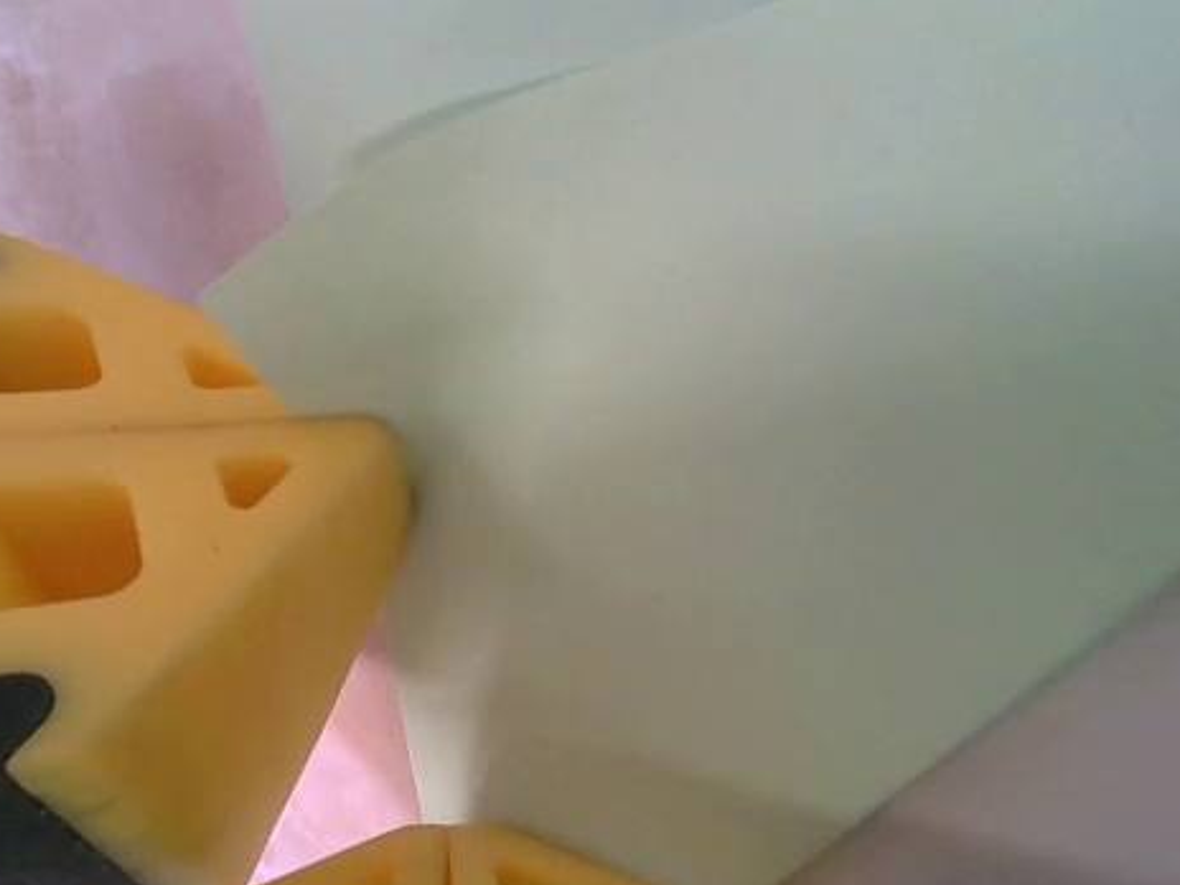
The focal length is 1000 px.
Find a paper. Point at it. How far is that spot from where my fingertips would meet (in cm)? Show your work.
Where the fingertips would meet: at (455, 874), depth: about 9.3 cm
Paper: at (807, 347), depth: about 5.9 cm
Ahead = object depth - fingertip depth = 5.9 - 9.3 = -3.4 cm
Right of the fingertips: about 2.1 cm
Down from the fingertips: about -4.4 cm
Total distance = sqrt(ahead^2 + right^2 + down^2) = sqrt((-3.4)^2 + 2.1^2 + (-4.4)^2) = 5.9 cm
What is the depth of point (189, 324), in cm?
7.9
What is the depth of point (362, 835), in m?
0.11
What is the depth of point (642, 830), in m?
0.08
